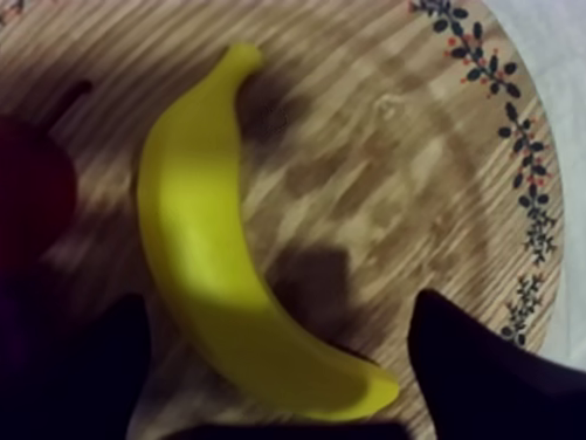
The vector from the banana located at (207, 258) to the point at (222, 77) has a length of 0.063 m.
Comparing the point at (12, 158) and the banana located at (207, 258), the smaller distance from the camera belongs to the point at (12, 158).
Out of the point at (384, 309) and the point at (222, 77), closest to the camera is the point at (222, 77).
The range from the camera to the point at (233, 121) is 0.150 m.
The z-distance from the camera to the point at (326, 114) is 0.176 m.
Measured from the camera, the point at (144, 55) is 0.152 m away.
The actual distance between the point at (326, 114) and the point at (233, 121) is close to 0.043 m.
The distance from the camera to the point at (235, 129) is 0.151 m.
